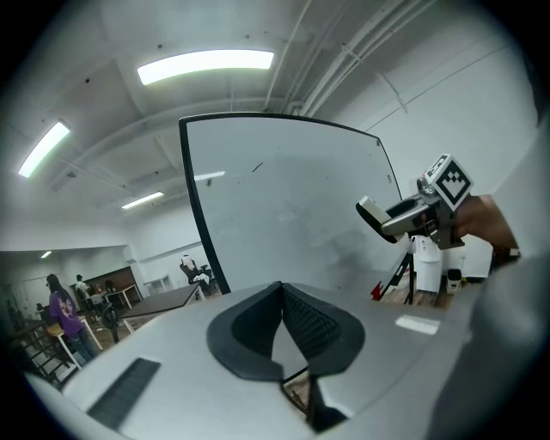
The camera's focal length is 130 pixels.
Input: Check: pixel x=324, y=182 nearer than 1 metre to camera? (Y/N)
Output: Y
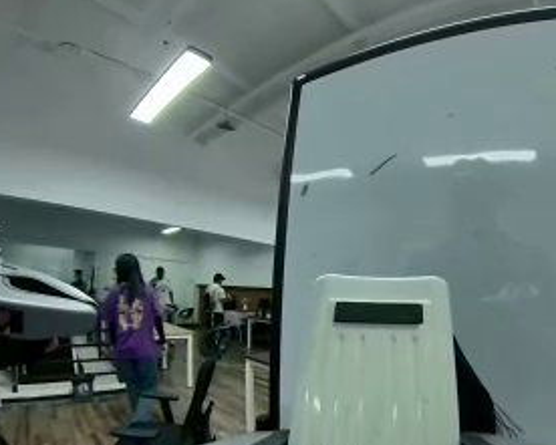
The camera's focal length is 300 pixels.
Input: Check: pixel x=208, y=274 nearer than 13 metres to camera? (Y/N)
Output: Y
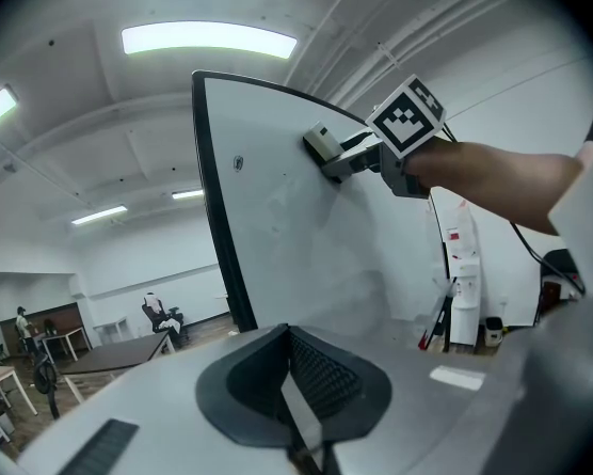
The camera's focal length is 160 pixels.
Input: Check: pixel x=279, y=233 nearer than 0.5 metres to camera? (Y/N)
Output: Y
